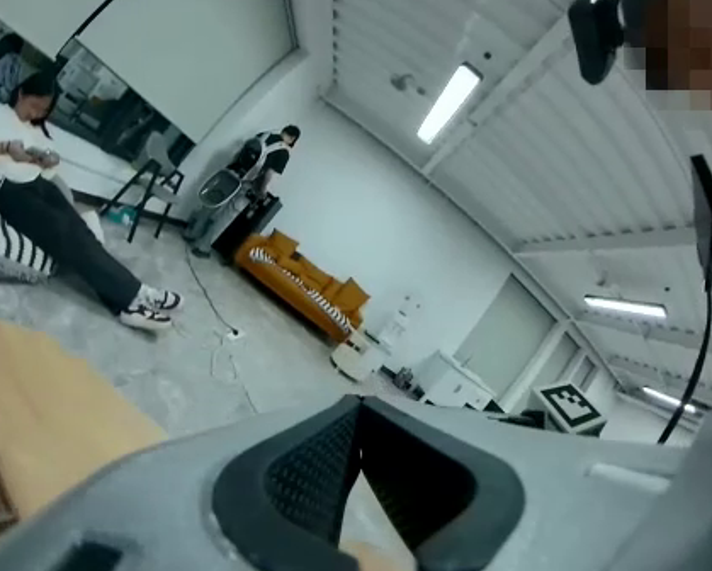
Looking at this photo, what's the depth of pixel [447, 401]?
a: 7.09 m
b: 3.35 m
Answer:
b
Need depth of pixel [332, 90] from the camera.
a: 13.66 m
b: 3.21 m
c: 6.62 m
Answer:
b
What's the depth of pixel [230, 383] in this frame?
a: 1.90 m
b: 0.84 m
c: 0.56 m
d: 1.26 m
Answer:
d
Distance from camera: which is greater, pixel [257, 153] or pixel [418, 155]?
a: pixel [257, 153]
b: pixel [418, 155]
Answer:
b
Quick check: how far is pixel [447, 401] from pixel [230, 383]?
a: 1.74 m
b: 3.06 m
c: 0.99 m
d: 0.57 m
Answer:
b
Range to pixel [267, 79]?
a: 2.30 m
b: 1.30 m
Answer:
a
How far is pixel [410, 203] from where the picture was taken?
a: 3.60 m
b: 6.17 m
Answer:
a
